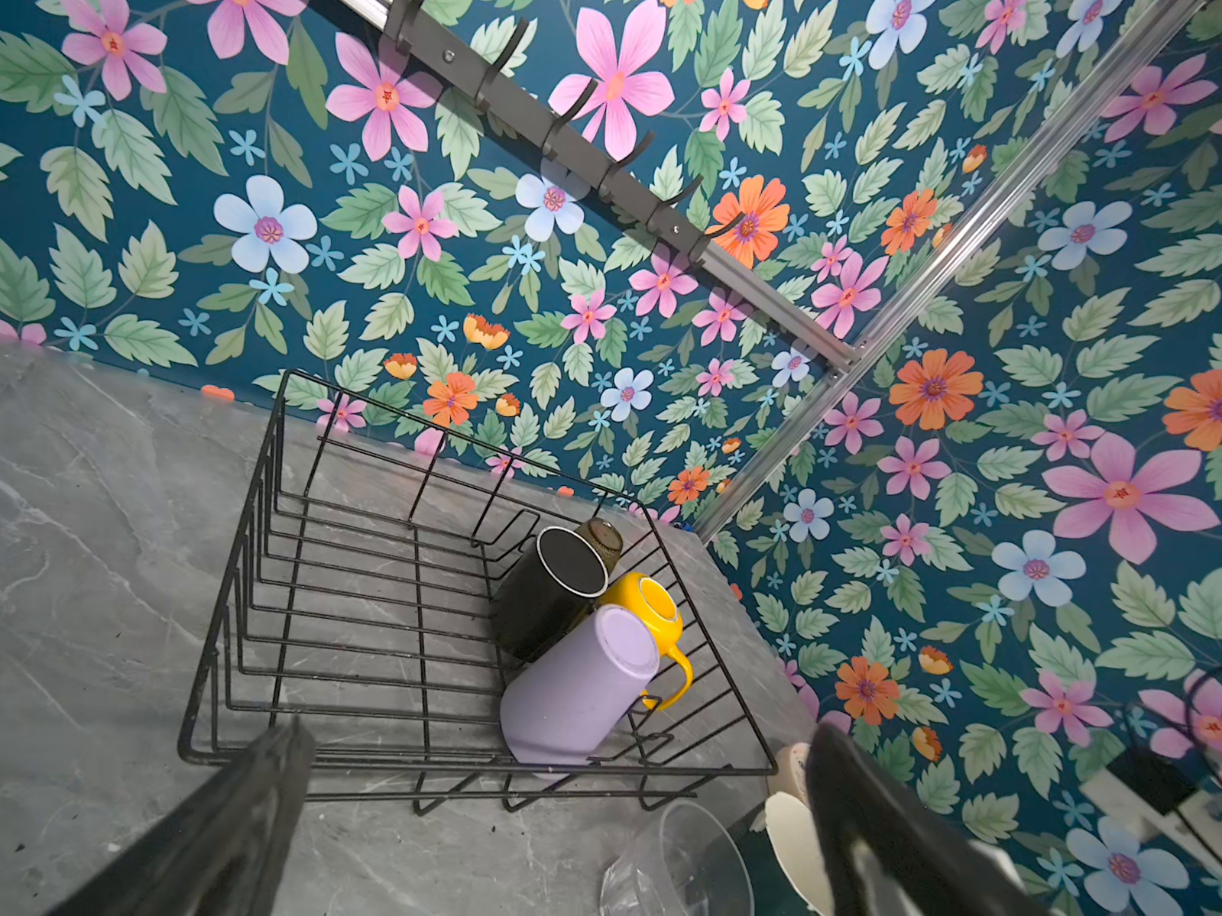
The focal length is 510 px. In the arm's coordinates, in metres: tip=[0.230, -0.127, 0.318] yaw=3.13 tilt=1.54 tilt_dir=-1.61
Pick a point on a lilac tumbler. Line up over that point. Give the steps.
Lilac tumbler: at (563, 703)
Spot straight below the gripper: below the image
Offset right in the image ≈ 0.140 m
Offset up in the image ≈ 0.203 m
Image right, in the arm's axes = (cos(yaw), sin(yaw)) = (cos(3.13), sin(3.13)) = (-1.000, 0.012)
Image up, in the arm's axes = (-sin(yaw), cos(yaw)) = (-0.012, -1.000)
Move = offset right × image right + offset up × image up = 0.140 × (-1.000, 0.012) + 0.203 × (-0.012, -1.000) = (-0.142, -0.201) m
Goal = tip + move = (0.230, -0.127) + (-0.142, -0.201) = (0.088, -0.328) m
Distance to move = √((-0.142)² + (-0.201)²) = 0.246 m
Lined up before the move (within 0.02 m)? 0.246 ≥ 0.02, so no
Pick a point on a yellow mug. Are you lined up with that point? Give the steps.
Yellow mug: at (649, 593)
Spot straight below the gripper: below the image
Offset right in the image ≈ 0.223 m
Offset up in the image ≈ 0.332 m
Image right, in the arm's axes = (cos(yaw), sin(yaw)) = (cos(3.13), sin(3.13)) = (-1.000, 0.012)
Image up, in the arm's axes = (-sin(yaw), cos(yaw)) = (-0.012, -1.000)
Move = offset right × image right + offset up × image up = 0.223 × (-1.000, 0.012) + 0.332 × (-0.012, -1.000) = (-0.227, -0.329) m
Goal = tip + move = (0.230, -0.127) + (-0.227, -0.329) = (0.003, -0.456) m
Distance to move = √((-0.227)² + (-0.329)²) = 0.400 m
Lined up (within 0.02 m)? 0.400 ≥ 0.02, so no
